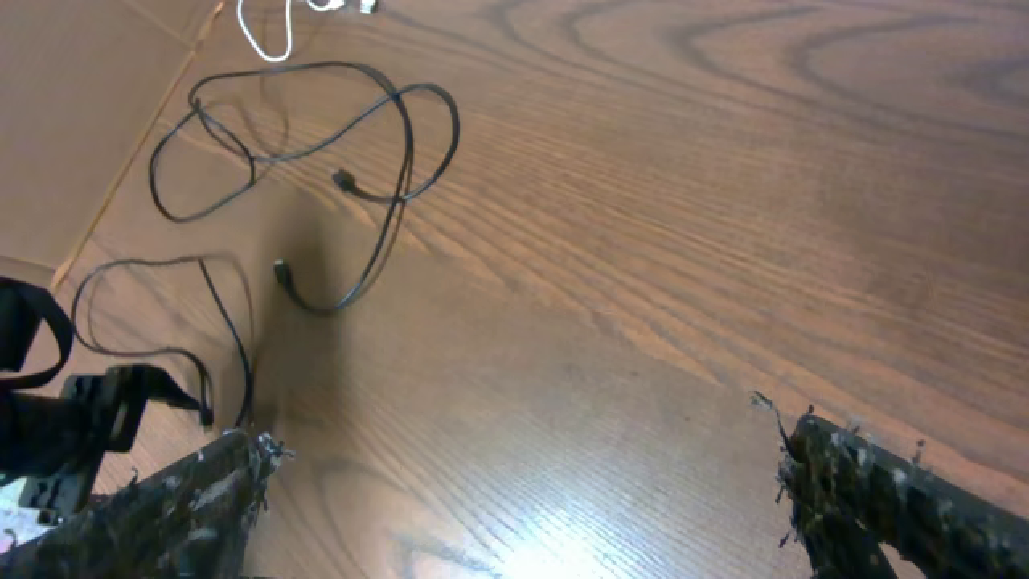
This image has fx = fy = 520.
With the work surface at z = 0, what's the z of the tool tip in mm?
276

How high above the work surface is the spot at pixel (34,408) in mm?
176

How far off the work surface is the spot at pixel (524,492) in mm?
0

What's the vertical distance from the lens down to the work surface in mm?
367

